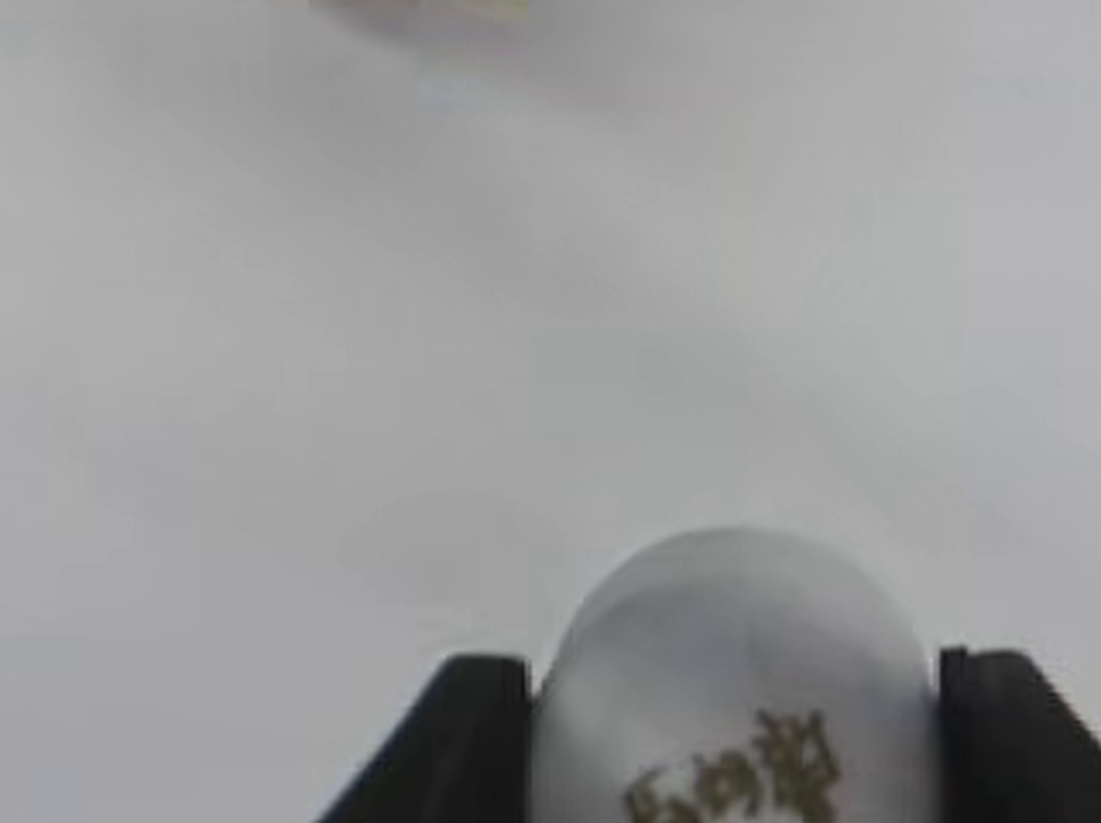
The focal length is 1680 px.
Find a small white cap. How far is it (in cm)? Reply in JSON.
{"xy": [735, 821], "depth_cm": 9.7}
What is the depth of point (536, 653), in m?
0.35
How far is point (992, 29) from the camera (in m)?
0.38
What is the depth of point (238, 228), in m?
0.32
